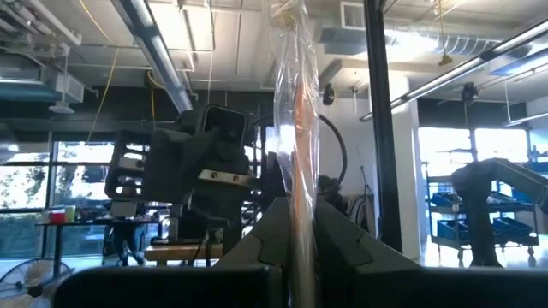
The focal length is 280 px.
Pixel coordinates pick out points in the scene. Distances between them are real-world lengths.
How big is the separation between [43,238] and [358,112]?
5.110m

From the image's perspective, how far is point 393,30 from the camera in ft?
8.888

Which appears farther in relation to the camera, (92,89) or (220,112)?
(92,89)

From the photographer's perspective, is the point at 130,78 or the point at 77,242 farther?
the point at 130,78

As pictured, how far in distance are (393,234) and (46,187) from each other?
16.596 ft

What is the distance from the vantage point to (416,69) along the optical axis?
12.741 ft

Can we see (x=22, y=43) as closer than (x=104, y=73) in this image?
Yes

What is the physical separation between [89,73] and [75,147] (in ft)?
3.809

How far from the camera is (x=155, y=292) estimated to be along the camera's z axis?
1.36 inches

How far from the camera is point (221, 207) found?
0.257 meters

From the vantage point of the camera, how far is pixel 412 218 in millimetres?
4307

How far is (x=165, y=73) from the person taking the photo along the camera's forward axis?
2749mm

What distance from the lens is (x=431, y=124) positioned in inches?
186.62

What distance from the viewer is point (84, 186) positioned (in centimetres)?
417.3

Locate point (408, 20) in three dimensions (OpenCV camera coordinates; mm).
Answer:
(1351, -1396, 2806)

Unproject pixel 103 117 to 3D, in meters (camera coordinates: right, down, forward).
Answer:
(-2.750, -0.623, 4.385)

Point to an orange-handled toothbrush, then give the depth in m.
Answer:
(301,128), 0.099 m

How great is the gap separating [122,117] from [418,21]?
4.301 metres
